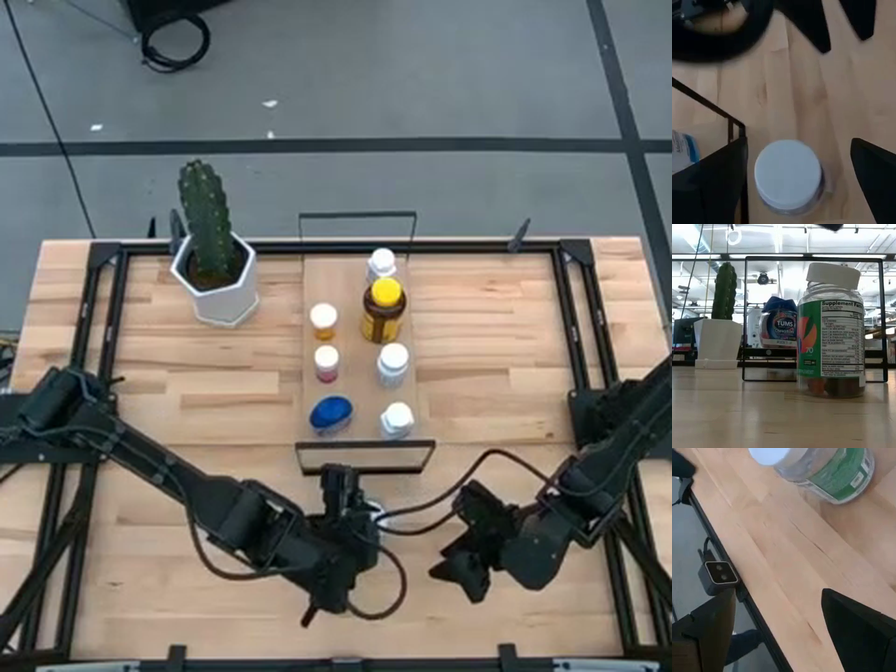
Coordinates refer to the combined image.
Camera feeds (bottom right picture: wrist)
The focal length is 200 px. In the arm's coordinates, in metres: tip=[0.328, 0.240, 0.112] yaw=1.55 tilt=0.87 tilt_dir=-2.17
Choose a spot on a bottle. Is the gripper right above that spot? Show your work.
Bottle: at (826, 466)
Spot straight below the gripper: (861, 587)
Offset right in the image ≈ 0.005 m, ignoring height (the point only appears left of the landing spot because of the viewpoint)
Offset up in the image ≈ 0.090 m
Image right, in the arm's axes = (cos(yaw), sin(yaw)) = (cos(1.55), sin(1.55)) = (0.021, 1.000)
Image up, in the arm's axes = (-sin(yaw), cos(yaw)) = (-1.000, 0.021)
Move = offset right * image right + offset up * image up = 0.005 * (0.021, 1.000) + 0.090 * (-1.000, 0.021) = (-0.090, 0.007) m
Goal = tip + move = (0.328, 0.240) + (-0.090, 0.007) = (0.238, 0.247) m
Length of the move = sqrt((-0.090)^2 + 0.007^2) = 0.090 m
Lined up (within 0.02 m)? 0.090 >= 0.02, so no
